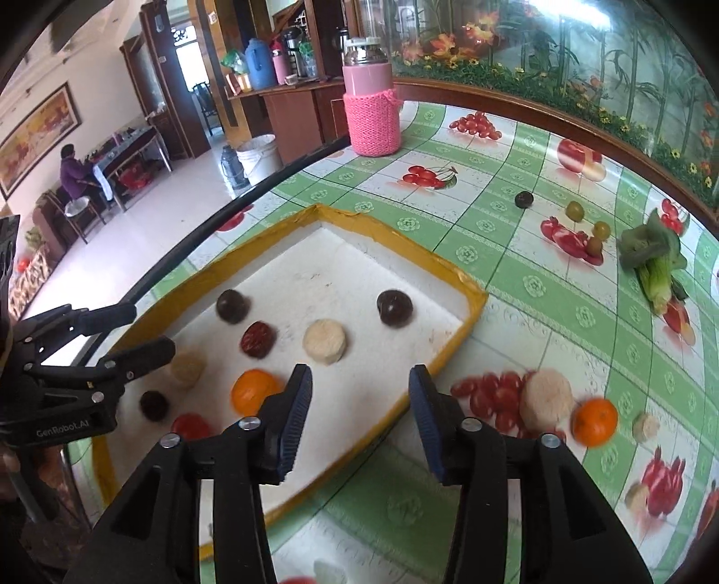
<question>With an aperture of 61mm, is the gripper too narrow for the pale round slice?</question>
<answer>Nope</answer>
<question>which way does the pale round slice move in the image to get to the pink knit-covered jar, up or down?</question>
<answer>Up</answer>
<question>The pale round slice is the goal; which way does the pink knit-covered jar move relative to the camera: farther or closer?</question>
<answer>Closer</answer>
